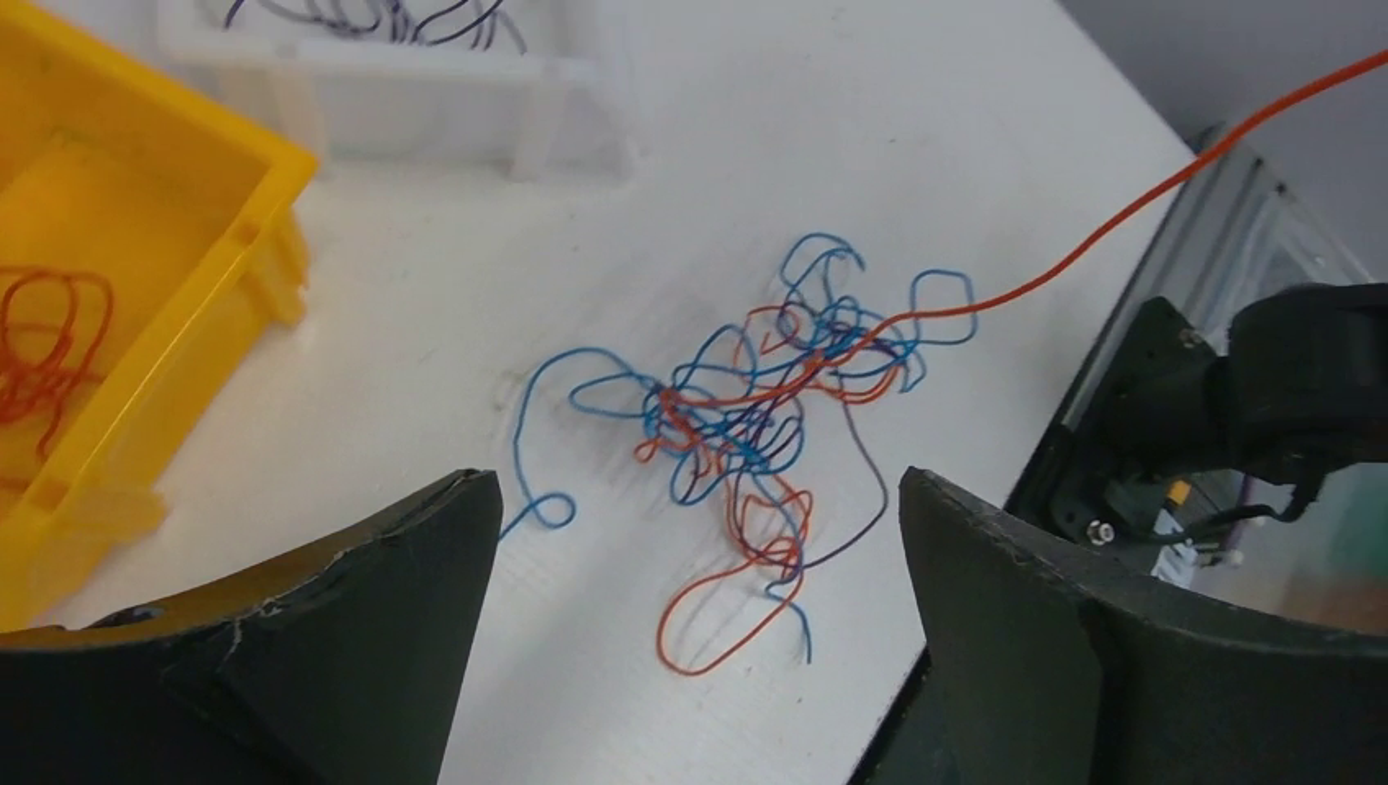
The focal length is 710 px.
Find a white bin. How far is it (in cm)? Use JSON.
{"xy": [378, 98], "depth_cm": 26.4}
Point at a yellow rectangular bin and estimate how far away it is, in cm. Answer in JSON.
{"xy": [151, 244], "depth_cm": 26.6}
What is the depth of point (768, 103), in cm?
39.9
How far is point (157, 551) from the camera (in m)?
0.250
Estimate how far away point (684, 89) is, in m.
0.381
